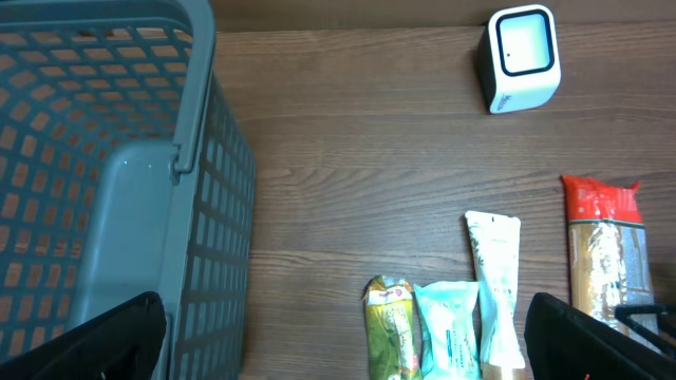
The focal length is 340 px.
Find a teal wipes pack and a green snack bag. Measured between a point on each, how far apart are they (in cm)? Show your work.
Teal wipes pack: at (447, 299), depth ~ 42.8 cm
Green snack bag: at (388, 297), depth ~ 42.0 cm
Offset across the image ~ 7.6 cm
Depth offset = 42.8 - 42.0 = 0.8 cm
Total distance = sqrt(offset across the image**2 + depth offset**2) = sqrt(7.6**2 + 0.8**2) = 7.6 cm
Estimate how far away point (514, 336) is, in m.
0.39
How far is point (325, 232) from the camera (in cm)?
49.0
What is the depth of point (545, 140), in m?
0.51
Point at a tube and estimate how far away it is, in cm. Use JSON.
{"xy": [493, 228], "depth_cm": 45.3}
